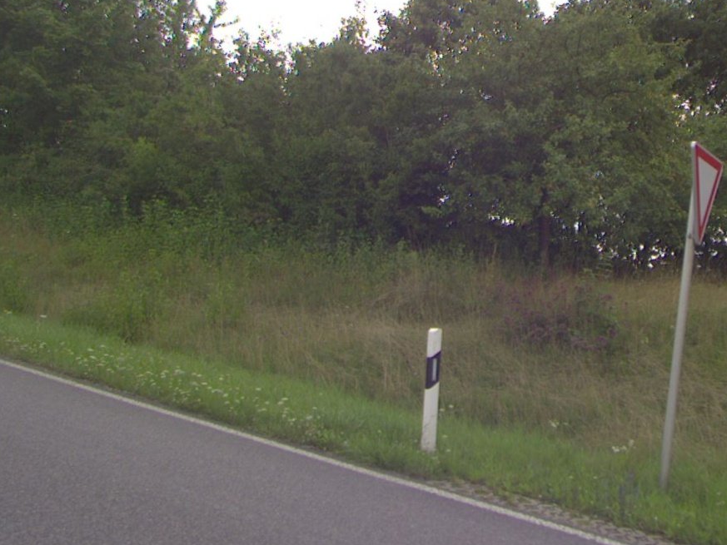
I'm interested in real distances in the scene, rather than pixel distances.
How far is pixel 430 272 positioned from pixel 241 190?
20.0 feet

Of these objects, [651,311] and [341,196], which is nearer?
[651,311]

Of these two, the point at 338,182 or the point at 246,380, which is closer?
the point at 246,380

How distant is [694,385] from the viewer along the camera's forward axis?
32.3ft

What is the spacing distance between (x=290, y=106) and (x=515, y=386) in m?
10.9

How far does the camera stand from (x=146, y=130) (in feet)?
72.0

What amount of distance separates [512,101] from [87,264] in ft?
29.9

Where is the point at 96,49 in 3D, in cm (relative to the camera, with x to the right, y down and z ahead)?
(-726, -592, 2373)

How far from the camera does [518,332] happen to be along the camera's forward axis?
1168cm

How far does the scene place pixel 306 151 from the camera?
17.6 m

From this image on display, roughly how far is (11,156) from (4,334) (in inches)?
580

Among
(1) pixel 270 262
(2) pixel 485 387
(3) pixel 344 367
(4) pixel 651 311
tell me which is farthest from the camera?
(1) pixel 270 262

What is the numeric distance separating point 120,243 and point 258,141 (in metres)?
3.71

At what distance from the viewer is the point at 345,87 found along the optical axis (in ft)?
57.5

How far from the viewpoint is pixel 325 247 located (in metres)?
16.1

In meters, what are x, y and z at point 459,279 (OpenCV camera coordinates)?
(1.65, 0.11, 13.91)

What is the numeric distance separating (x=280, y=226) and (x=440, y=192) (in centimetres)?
359

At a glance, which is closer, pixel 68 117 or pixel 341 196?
pixel 341 196

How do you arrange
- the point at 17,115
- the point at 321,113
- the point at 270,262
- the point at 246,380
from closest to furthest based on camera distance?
the point at 246,380, the point at 270,262, the point at 321,113, the point at 17,115

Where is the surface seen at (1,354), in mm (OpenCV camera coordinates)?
(-3923, 860, 9615)

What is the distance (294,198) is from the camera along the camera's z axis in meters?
17.9

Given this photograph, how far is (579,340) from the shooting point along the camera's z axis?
1118cm

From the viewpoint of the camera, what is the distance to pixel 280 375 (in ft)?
34.7
